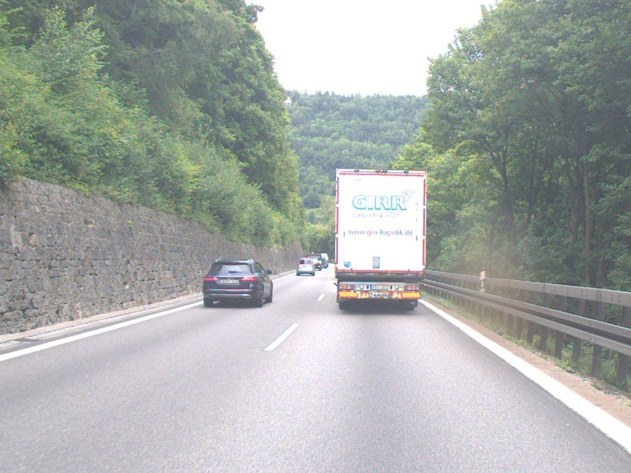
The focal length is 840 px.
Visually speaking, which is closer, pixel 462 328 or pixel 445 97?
pixel 462 328

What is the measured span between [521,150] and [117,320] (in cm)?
2729

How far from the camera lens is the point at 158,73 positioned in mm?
45361

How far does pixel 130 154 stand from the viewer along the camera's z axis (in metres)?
27.8

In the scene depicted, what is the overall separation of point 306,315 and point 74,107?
8.80 metres

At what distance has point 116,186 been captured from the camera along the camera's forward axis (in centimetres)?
2660

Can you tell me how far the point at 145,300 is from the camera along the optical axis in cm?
2630

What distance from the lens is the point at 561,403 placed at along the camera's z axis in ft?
28.9

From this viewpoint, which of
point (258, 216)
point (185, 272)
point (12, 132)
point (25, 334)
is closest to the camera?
point (25, 334)

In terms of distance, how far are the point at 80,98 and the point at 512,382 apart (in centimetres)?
1854

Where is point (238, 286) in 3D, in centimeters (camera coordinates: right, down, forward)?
(-225, 141, 2519)

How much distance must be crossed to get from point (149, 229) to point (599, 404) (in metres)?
22.2

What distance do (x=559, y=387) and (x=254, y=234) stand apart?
182 ft

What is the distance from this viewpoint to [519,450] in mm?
6726

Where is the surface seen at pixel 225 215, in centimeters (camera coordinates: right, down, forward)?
(-505, -113, 4837)

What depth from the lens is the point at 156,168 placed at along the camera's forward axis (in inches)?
1230

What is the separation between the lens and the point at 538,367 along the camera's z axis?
11802 millimetres

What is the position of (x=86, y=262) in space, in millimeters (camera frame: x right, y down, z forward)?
(-5646, 624, 21526)

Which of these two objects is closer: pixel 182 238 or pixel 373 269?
pixel 373 269

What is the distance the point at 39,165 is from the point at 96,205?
11.5 feet

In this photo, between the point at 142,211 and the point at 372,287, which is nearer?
the point at 372,287

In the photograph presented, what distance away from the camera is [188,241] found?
35482 millimetres

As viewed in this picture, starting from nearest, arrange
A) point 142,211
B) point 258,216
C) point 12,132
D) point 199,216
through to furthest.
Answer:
point 12,132 → point 142,211 → point 199,216 → point 258,216
